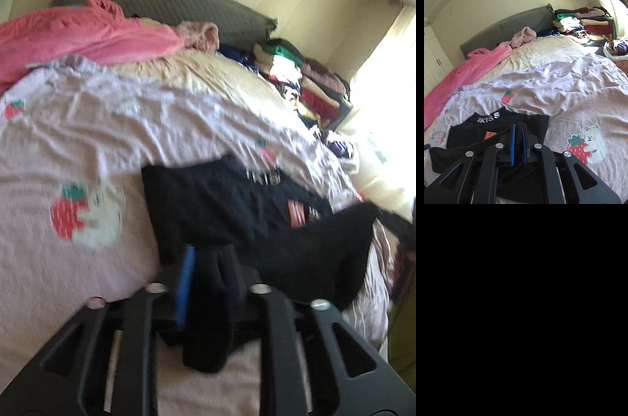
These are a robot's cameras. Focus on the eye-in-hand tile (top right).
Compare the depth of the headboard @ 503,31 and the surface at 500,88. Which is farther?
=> The headboard @ 503,31.
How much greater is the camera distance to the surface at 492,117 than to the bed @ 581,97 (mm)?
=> 64 millimeters.
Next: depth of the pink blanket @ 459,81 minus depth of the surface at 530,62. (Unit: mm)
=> 118 millimeters.
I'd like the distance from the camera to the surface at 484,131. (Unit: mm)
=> 269 millimeters.
